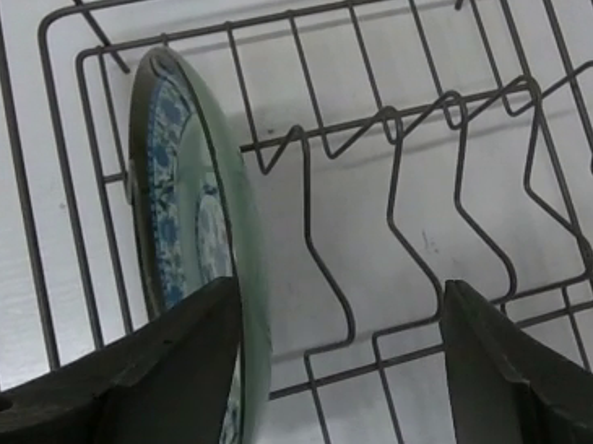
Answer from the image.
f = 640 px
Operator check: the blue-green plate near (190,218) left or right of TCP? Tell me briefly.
Should be left.

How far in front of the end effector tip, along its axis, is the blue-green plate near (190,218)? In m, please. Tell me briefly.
About 0.079 metres.

